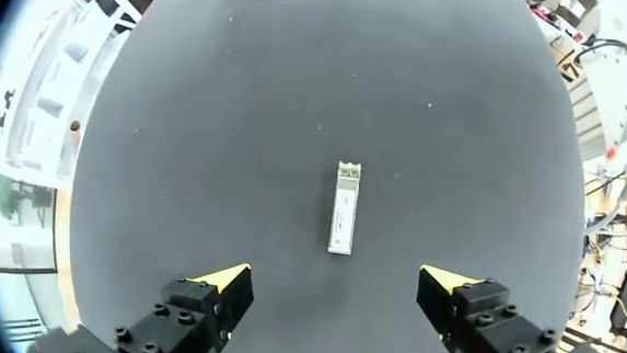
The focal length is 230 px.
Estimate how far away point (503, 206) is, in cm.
13.7
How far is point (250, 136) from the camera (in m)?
0.159
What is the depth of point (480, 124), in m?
0.149
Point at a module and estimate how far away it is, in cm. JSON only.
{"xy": [345, 206], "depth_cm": 13.8}
